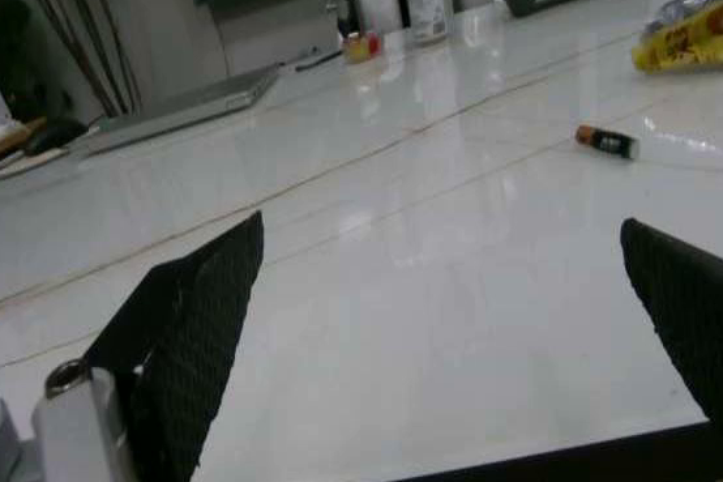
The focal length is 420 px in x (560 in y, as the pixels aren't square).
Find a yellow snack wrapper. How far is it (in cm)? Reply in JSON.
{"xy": [715, 25], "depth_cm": 33.5}
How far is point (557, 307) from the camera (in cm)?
19.0
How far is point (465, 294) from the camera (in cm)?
21.3
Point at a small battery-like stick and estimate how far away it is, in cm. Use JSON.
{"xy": [604, 143], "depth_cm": 27.4}
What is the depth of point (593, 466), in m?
0.148
